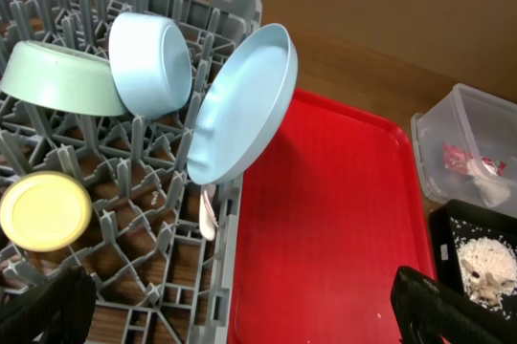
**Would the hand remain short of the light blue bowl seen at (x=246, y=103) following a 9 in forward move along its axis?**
Yes

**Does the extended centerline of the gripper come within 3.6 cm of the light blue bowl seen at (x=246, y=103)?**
Yes

